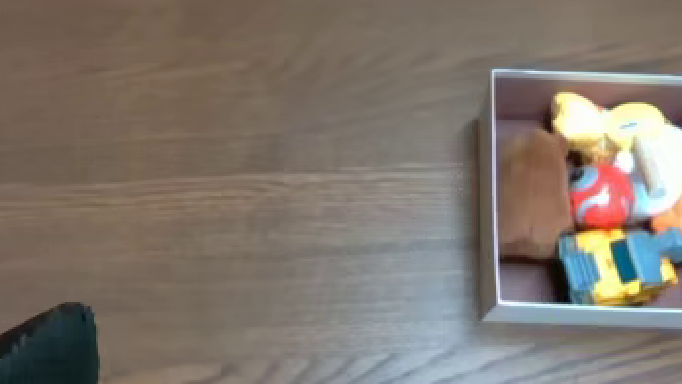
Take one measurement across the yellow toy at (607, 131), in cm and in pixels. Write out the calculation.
True size ≈ 4.5 cm
Opposite edges: (603, 161), (610, 111)
Apparent size = √((610 − 603)² + (161 − 111)²) = 50 px
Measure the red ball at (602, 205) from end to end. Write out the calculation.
True size ≈ 4.9 cm
Opposite edges: (599, 166), (605, 228)
Apparent size = √((605 − 599)² + (228 − 166)²) = 62 px
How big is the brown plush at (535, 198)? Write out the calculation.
True size ≈ 10.1 cm
Opposite edges: (535, 130), (535, 257)
Apparent size = 257 − 130 = 127 px
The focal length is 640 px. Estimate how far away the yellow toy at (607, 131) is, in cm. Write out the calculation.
Depth = focal length × true size ÷ apparent size = 640 × 4.5 ÷ 50 = 57.6 cm
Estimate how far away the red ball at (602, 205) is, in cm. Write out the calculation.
Depth = focal length × true size ÷ apparent size = 640 × 4.9 ÷ 62 = 50.6 cm
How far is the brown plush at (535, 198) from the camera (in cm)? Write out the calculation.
Depth = focal length × true size ÷ apparent size = 640 × 10.1 ÷ 127 = 50.9 cm
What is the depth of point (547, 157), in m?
0.506
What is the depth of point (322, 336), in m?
0.520
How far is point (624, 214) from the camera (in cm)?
50.5
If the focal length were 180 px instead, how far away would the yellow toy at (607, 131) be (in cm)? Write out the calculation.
Depth = focal length × true size ÷ apparent size = 180 × 4.5 ÷ 50 = 16.2 cm
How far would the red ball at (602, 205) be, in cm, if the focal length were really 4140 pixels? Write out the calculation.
Depth = focal length × true size ÷ apparent size = 4140 × 4.9 ÷ 62 = 327.2 cm
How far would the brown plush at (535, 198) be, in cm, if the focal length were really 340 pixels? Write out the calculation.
Depth = focal length × true size ÷ apparent size = 340 × 10.1 ÷ 127 = 27.0 cm
